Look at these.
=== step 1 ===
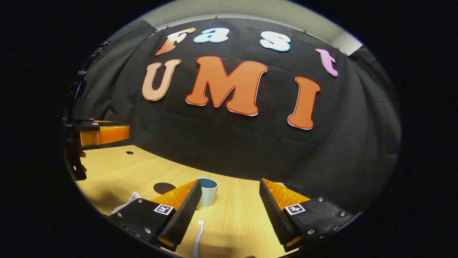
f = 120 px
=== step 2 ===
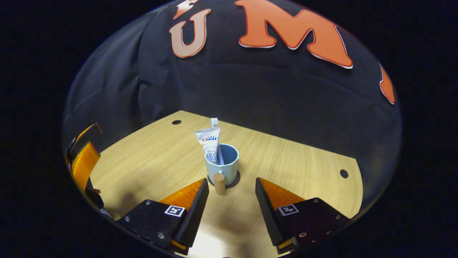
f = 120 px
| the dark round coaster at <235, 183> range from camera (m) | 0.308 |
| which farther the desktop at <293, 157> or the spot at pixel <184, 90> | spot at pixel <184, 90> |
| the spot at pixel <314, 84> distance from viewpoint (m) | 0.247 |
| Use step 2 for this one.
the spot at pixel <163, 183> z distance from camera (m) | 0.300 |
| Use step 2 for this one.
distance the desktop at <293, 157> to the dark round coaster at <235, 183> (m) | 0.258 |
